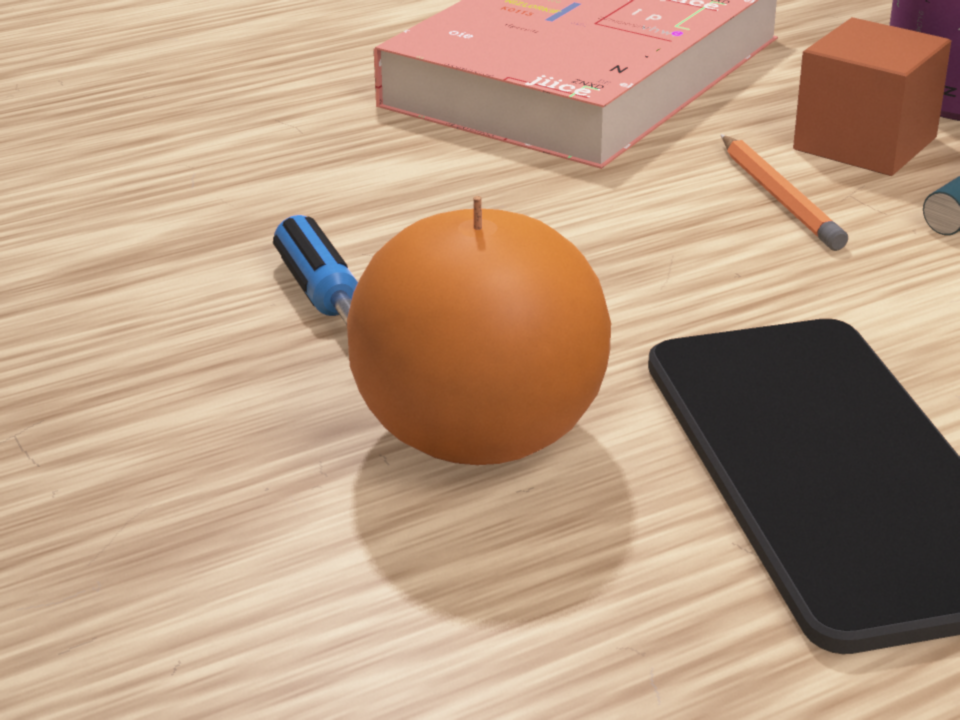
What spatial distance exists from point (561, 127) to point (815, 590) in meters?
0.301

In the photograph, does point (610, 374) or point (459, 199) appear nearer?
point (610, 374)

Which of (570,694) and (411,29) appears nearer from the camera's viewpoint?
(570,694)

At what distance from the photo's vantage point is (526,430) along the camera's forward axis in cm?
50.3

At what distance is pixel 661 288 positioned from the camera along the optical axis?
0.627 m

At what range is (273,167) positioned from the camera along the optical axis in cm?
71.6

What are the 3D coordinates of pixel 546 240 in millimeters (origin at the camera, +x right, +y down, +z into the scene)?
(20, -36, 509)

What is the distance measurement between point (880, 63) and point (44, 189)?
347mm

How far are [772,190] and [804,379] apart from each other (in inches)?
5.71

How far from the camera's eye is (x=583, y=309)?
50.3cm

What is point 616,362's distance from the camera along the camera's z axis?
1.918 ft

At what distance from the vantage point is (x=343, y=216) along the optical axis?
67.8 cm

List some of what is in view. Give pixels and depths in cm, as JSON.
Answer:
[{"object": "pencil", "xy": [787, 194], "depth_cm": 67.5}, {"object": "screwdriver", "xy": [315, 265], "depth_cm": 60.7}]

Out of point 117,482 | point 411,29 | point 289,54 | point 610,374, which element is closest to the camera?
point 117,482

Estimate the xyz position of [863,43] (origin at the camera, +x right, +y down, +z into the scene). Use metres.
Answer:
(0.160, -0.132, 0.706)

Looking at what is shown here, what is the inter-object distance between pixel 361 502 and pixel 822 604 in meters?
0.143

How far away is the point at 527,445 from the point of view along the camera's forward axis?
51.0 cm

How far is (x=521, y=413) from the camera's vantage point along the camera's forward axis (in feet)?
1.630
